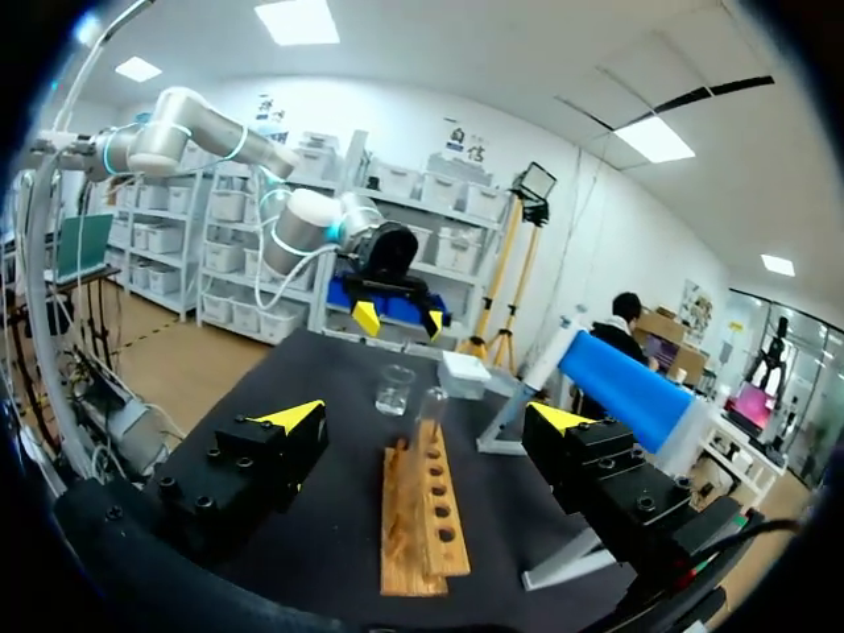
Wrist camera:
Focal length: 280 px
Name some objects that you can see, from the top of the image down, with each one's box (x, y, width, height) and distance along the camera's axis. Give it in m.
1. white storage bin: [290, 148, 45, 31], 1.748 m
2. white storage bin: [369, 161, 50, 37], 1.845 m
3. white storage bin: [421, 173, 45, 37], 1.838 m
4. white storage bin: [466, 183, 43, 40], 1.839 m
5. white storage bin: [210, 190, 37, 32], 1.640 m
6. yellow tripod: [458, 195, 66, 166], 1.934 m
7. yellow tripod: [489, 226, 50, 149], 2.147 m
8. white storage bin: [435, 227, 45, 47], 1.883 m
9. white storage bin: [204, 241, 40, 32], 1.759 m
10. white storage bin: [202, 294, 30, 30], 1.835 m
11. white storage bin: [260, 302, 45, 42], 1.884 m
12. white storage bin: [232, 302, 28, 30], 1.870 m
13. blue roll: [558, 331, 136, 123], 0.238 m
14. white storage bin: [438, 351, 53, 49], 0.626 m

